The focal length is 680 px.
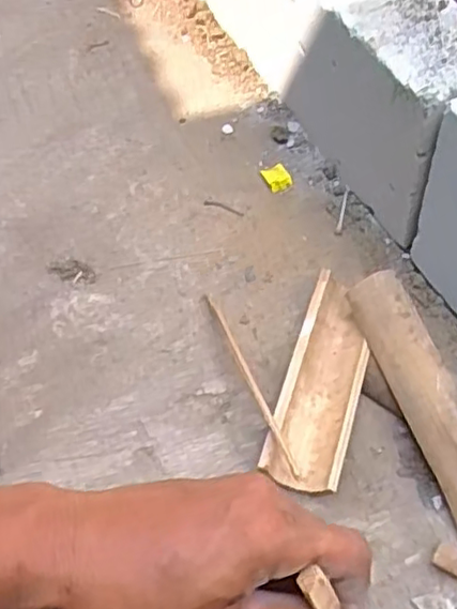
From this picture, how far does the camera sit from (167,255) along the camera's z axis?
2.329ft

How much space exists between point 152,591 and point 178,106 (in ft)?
2.106

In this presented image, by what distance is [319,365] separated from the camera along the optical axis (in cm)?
59.3

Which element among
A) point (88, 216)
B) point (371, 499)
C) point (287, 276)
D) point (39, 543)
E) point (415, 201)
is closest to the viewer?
point (39, 543)

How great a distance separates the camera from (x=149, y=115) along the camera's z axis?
821 mm

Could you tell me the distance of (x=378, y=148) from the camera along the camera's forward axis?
61.5 centimetres

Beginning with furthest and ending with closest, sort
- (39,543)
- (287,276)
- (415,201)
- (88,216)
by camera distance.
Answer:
(88,216) → (287,276) → (415,201) → (39,543)

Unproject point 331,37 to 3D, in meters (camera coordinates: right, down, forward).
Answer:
(0.094, -0.244, 0.602)

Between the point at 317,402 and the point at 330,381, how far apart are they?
0.076 feet

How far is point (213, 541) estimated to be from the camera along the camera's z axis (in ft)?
0.968

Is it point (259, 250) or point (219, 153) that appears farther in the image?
point (219, 153)

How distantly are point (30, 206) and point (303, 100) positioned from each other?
1.050 ft

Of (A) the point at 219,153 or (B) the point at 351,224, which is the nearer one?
(B) the point at 351,224

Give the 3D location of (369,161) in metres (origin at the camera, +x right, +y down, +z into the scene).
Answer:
(0.138, -0.140, 0.651)

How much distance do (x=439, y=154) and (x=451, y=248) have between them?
9.3cm

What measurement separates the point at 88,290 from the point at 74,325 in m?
0.042

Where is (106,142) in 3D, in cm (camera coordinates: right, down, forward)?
(-14.3, -18.9, 79.4)

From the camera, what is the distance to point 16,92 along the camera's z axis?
0.863 meters

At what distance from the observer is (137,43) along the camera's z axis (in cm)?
89.3

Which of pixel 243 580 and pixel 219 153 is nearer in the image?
pixel 243 580

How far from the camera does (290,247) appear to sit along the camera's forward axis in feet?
2.251

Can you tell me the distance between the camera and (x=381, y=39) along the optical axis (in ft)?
1.799

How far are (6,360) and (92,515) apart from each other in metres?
0.379
